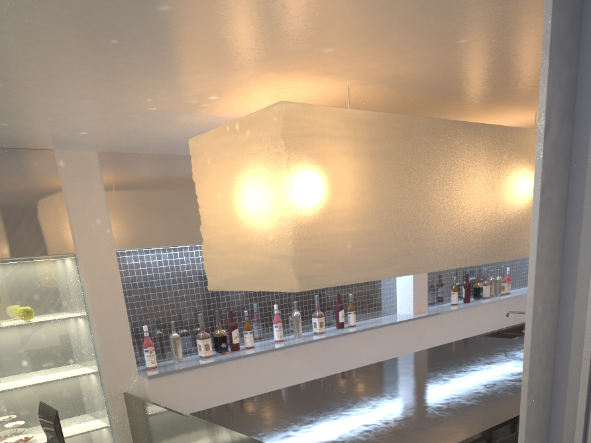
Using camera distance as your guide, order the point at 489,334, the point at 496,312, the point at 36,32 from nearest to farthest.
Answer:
1. the point at 36,32
2. the point at 489,334
3. the point at 496,312

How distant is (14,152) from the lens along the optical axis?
201cm

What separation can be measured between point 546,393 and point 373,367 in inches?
56.5

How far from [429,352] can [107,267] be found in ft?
4.47

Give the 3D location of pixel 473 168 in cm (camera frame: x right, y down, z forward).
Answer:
(55, -15, 188)

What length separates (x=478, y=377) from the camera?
185 cm

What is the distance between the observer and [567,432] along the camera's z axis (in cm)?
74

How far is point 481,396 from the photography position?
1.62 metres

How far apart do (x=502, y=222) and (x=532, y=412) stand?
1.32 metres

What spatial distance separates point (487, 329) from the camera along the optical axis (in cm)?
357

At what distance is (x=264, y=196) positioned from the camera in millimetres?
1491

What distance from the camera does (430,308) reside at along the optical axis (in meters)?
3.44

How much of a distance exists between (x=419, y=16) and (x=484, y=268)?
2.99m

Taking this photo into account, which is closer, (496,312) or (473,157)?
(473,157)

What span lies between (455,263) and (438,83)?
0.50 metres

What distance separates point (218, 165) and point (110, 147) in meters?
0.66

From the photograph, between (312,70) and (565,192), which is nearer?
(565,192)

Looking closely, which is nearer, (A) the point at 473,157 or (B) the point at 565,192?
(B) the point at 565,192

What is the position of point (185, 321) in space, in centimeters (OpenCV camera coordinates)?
(-49, 42, 246)

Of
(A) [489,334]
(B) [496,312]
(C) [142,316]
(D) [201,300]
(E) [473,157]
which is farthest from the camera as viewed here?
(B) [496,312]

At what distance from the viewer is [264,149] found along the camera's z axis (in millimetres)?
1469

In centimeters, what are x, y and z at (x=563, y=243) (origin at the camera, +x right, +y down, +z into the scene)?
(36, 3, 77)

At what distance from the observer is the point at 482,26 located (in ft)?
4.17
